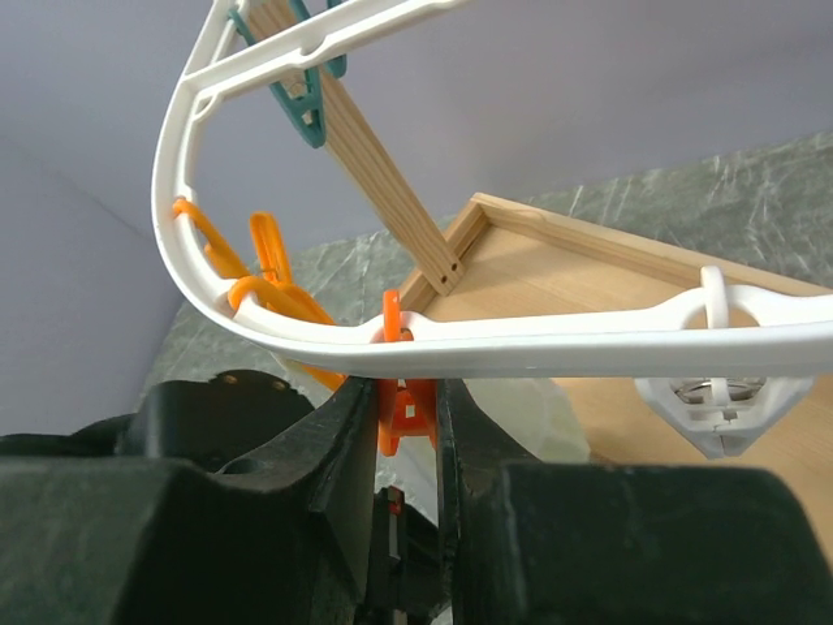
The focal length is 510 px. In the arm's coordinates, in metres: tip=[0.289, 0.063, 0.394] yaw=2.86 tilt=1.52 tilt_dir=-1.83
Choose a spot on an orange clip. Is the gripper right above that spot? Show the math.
Orange clip: at (418, 396)
Spot straight below the gripper: (636, 574)
Offset right in the picture ~ 0.017 m (as if seen from straight overhead; perspective puts the point's pixel left of the landing spot)
Offset up in the picture ~ -0.022 m (as if seen from straight overhead; perspective puts the point's pixel above the landing spot)
Picture right, in the arm's axes = (cos(yaw), sin(yaw)) = (cos(2.86), sin(2.86)) = (-0.961, 0.278)
Picture up, in the arm's axes = (-sin(yaw), cos(yaw)) = (-0.278, -0.961)
Move = offset right * picture right + offset up * picture up = 0.017 * (-0.961, 0.278) + (-0.022) * (-0.278, -0.961) = (-0.010, 0.026) m
New position = tip + move = (0.289, 0.063) + (-0.010, 0.026) = (0.279, 0.089) m
Length of the move = sqrt((-0.010)**2 + 0.026**2) = 0.028 m
Lined up (within 0.02 m)? 0.028 >= 0.02, so no
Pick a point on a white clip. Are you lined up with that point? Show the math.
White clip: at (721, 416)
Spot straight below the gripper: (636, 574)
Offset right in the picture ~ 0.074 m
Offset up in the picture ~ -0.029 m (as if seen from straight overhead; perspective puts the point's pixel above the landing spot)
Picture right, in the arm's axes = (cos(yaw), sin(yaw)) = (cos(2.86), sin(2.86)) = (-0.961, 0.278)
Picture up, in the arm's axes = (-sin(yaw), cos(yaw)) = (-0.278, -0.961)
Move = offset right * picture right + offset up * picture up = 0.074 * (-0.961, 0.278) + (-0.029) * (-0.278, -0.961) = (-0.063, 0.048) m
New position = tip + move = (0.289, 0.063) + (-0.063, 0.048) = (0.226, 0.111) m
Length of the move = sqrt((-0.063)**2 + 0.048**2) = 0.079 m
Lined up (within 0.02 m)? 0.079 >= 0.02, so no
